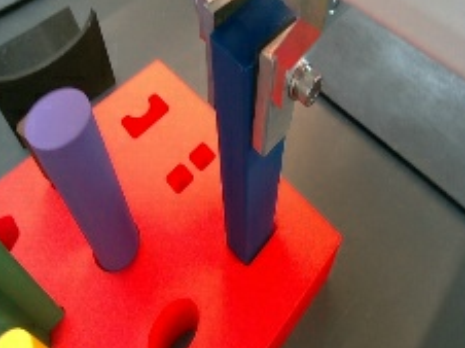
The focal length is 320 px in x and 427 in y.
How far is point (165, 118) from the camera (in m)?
0.298
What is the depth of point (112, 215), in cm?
19.9
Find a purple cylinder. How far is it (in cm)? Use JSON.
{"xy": [62, 134], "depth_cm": 15.5}
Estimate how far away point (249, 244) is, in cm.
20.7
